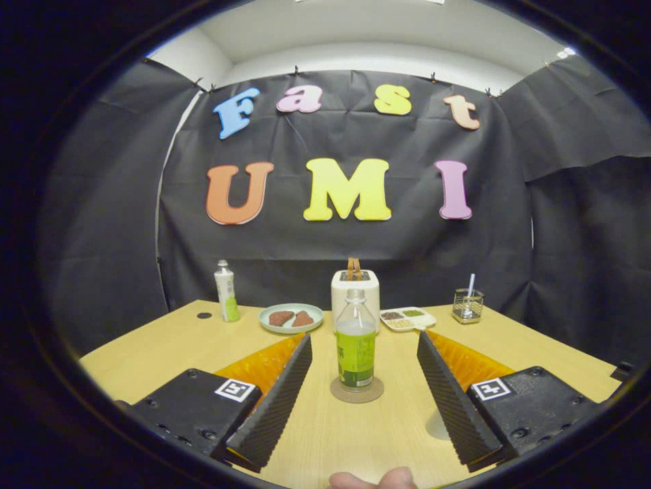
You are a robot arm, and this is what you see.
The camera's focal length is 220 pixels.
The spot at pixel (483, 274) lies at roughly 74.8 centimetres from the camera.
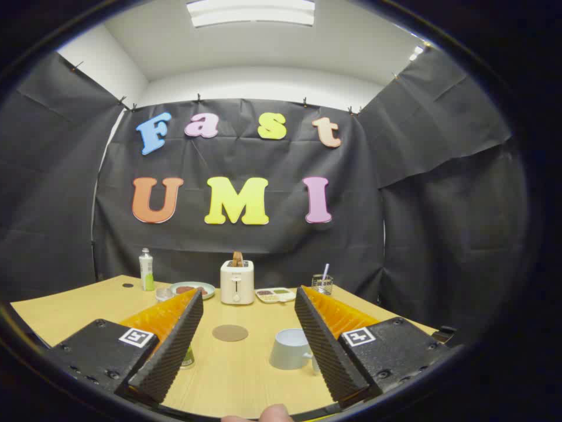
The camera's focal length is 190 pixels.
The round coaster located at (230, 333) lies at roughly 36.8 centimetres from the camera.
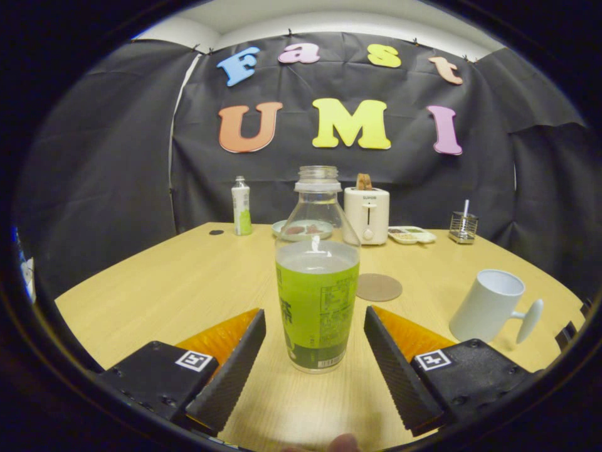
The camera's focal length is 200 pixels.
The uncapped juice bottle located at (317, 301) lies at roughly 11.7 centimetres from the camera.
